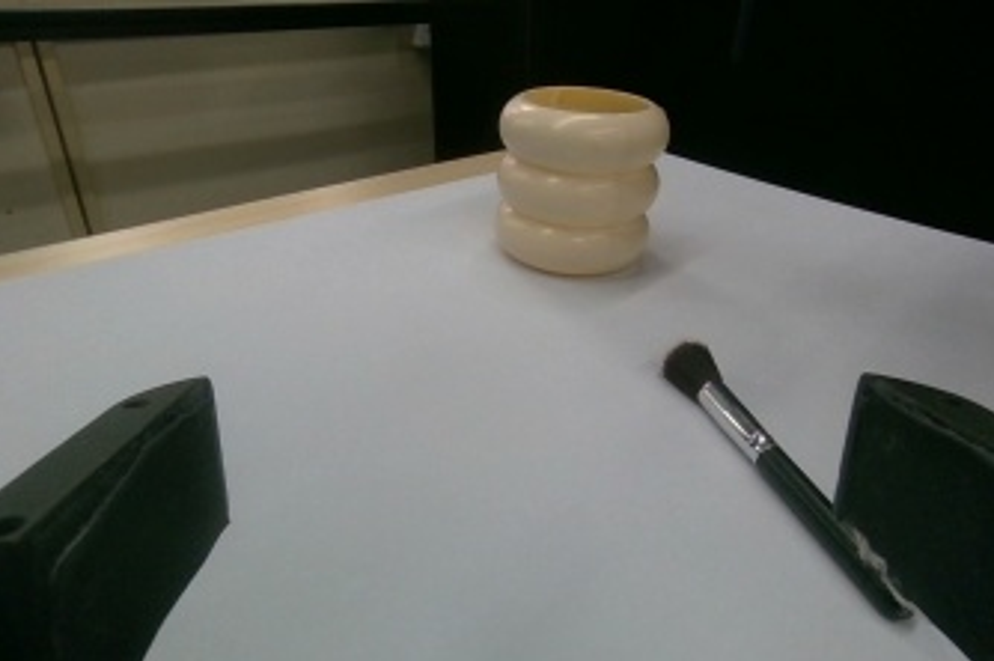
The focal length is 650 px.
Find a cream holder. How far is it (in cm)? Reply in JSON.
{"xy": [584, 135], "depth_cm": 36.0}
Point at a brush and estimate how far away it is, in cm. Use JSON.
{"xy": [688, 370], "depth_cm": 30.4}
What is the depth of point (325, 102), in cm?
166.1
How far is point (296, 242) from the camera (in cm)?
44.2
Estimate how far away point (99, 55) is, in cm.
129.2
